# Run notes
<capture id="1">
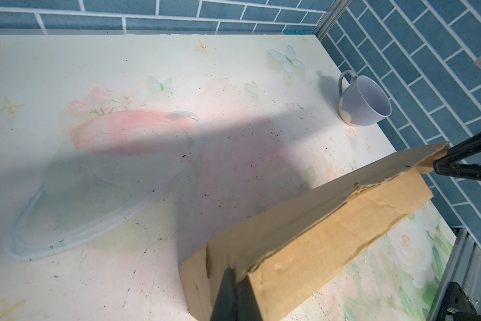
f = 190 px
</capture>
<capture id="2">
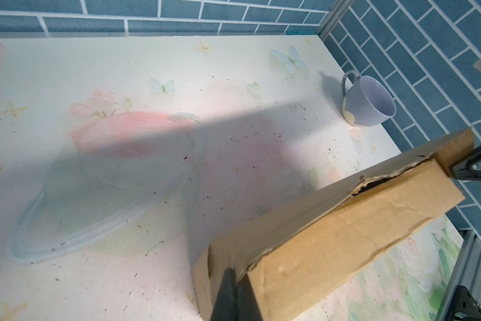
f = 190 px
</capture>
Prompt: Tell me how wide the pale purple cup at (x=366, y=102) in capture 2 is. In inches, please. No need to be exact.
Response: Around 5 in across.

